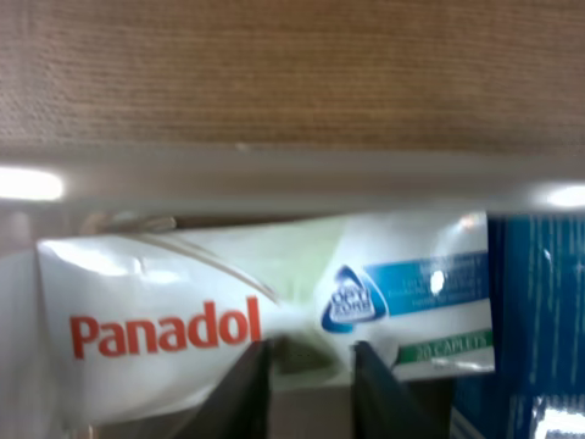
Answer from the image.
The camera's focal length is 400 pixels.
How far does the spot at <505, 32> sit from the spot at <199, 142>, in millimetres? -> Estimated: 117 millimetres.
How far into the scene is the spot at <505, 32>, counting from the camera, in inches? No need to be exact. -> Close to 6 inches.
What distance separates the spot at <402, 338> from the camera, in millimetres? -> The spot at <402, 338> sits about 106 millimetres away.
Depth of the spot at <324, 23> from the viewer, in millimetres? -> It's about 134 millimetres away.
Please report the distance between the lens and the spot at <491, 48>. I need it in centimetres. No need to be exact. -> Close to 14 centimetres.
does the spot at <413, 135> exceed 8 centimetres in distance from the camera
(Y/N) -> Y
